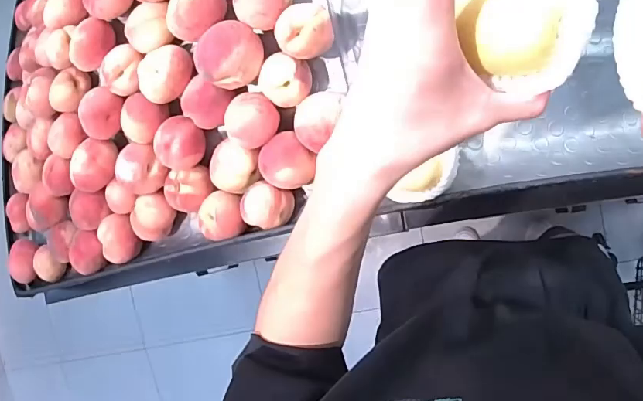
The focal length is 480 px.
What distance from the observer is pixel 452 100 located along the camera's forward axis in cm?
23.4

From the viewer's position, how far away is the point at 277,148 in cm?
61.2

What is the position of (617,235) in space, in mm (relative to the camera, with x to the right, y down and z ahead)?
(958, 98, 1337)

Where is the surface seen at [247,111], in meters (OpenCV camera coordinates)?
(-0.094, -0.109, 0.579)

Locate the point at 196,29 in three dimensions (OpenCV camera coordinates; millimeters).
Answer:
(-169, -216, 566)

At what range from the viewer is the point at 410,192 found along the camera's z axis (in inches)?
21.90

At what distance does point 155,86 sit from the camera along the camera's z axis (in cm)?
59.1

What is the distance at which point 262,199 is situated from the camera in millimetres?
620

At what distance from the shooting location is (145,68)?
0.600m

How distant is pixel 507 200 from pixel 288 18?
0.414 metres

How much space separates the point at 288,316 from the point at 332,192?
0.114 metres

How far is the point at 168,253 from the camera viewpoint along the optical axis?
2.347 feet

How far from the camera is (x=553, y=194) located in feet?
2.188

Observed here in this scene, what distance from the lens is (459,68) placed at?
0.217m
